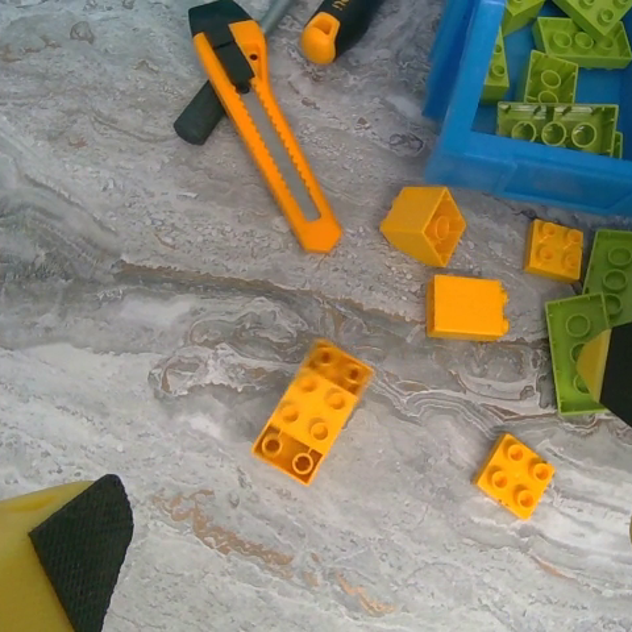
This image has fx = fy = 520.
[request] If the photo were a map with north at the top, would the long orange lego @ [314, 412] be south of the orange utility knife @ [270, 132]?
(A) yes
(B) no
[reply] A
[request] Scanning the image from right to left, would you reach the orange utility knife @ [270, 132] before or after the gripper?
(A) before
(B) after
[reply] B
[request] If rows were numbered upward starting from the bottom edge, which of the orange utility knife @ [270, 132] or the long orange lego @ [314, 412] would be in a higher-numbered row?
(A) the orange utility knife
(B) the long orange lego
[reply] A
